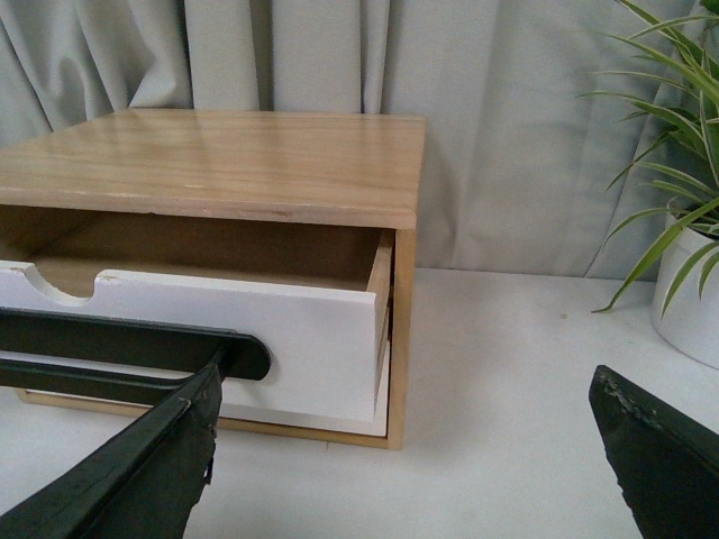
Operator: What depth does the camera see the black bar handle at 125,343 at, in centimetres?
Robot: 22.8 centimetres.
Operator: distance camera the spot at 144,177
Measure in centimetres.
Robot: 30.6 centimetres.
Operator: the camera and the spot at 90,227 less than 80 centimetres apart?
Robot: Yes.
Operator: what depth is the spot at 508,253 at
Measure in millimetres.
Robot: 589 millimetres.
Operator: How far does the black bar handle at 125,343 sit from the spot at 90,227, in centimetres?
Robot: 26.1 centimetres.
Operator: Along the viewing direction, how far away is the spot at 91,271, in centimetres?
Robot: 36.3 centimetres.
